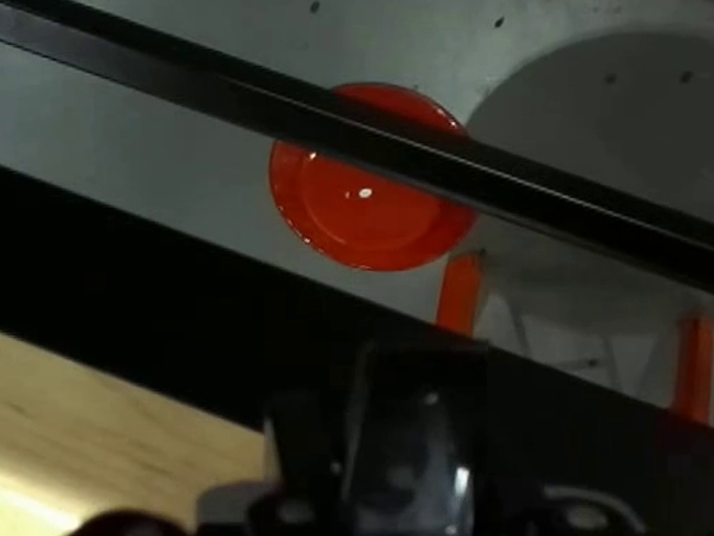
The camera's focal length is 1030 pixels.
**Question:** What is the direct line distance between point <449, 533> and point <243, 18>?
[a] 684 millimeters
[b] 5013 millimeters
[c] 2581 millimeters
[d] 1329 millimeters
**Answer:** [d]

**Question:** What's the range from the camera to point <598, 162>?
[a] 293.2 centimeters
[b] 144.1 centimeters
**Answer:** [b]

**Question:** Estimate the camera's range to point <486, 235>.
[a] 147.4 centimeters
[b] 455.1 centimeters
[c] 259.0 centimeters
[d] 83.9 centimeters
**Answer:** [a]

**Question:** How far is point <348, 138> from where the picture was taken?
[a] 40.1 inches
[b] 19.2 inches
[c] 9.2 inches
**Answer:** [a]

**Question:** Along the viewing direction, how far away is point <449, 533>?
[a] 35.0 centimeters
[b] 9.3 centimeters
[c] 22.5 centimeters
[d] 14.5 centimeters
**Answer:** [d]

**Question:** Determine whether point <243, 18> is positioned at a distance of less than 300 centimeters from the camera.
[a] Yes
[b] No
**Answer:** [a]

